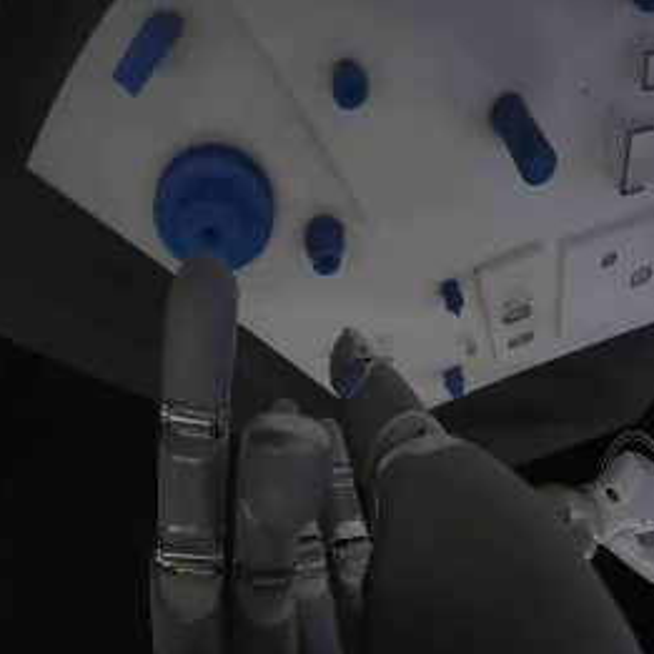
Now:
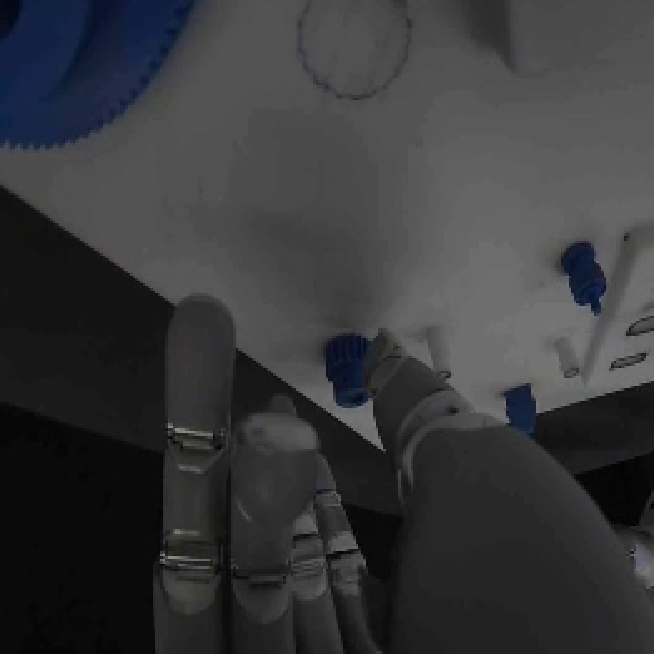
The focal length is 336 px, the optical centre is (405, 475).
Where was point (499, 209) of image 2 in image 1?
[395, 276]
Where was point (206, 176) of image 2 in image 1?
[268, 281]
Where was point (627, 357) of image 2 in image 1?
[517, 337]
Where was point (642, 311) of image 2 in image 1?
[505, 307]
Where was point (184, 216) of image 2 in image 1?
[258, 296]
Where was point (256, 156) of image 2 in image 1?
[288, 274]
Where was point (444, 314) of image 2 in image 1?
[385, 328]
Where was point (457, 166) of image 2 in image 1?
[370, 265]
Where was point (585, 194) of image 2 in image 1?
[437, 259]
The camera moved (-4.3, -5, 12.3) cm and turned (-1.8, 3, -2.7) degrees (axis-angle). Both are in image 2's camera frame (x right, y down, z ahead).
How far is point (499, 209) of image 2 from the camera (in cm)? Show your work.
In image 1: (395, 276)
Lens distortion: too large to triangulate
Depth ≈ 9.4 cm
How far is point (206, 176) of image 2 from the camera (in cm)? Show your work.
In image 1: (268, 281)
Lens distortion: too large to triangulate
Depth ≈ 6.5 cm
